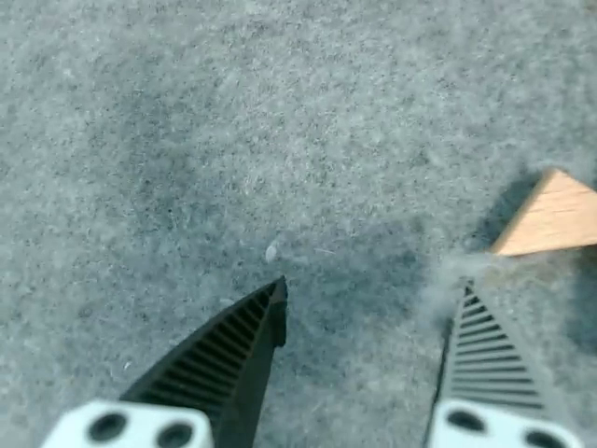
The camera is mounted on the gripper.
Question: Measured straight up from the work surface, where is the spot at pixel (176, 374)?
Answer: It's 2.3 inches up.

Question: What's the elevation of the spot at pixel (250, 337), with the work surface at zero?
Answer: Its height is 1.5 inches.

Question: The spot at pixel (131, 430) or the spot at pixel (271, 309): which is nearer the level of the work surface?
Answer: The spot at pixel (271, 309) is lower.

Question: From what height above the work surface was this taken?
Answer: It's 5.7 inches up.

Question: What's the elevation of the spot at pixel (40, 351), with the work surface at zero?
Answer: It's 0.0 inches up.

